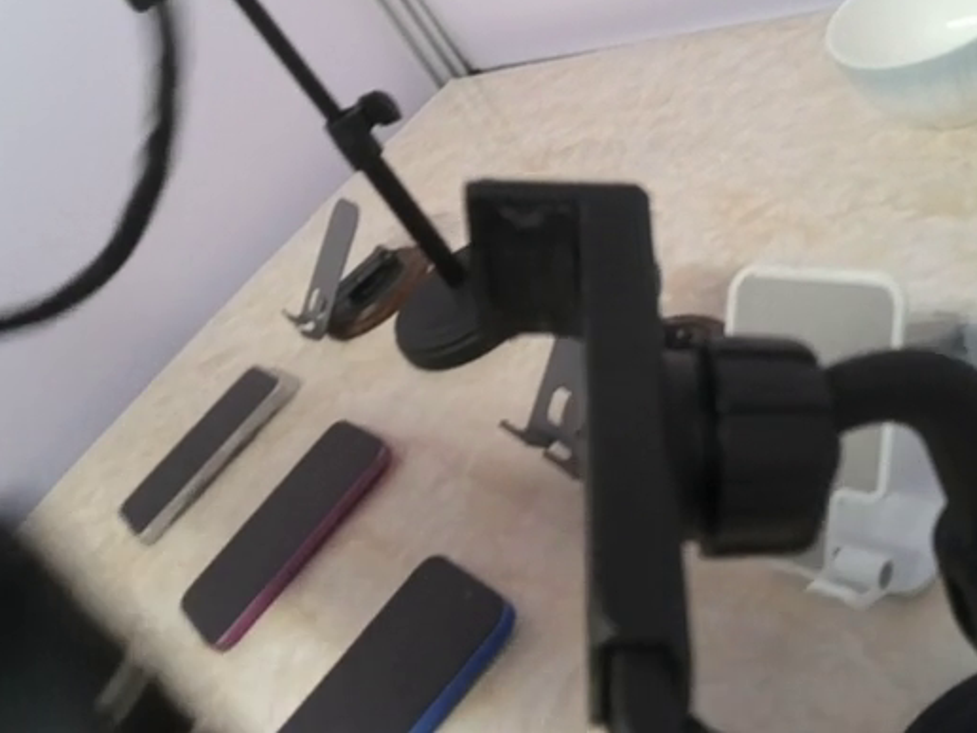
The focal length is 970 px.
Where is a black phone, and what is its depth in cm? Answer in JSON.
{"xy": [262, 391], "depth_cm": 66.4}
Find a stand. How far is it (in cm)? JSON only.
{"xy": [442, 336], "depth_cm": 56.9}
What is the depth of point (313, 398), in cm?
63.9
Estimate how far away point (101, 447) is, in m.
0.792
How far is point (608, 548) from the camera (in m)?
0.083
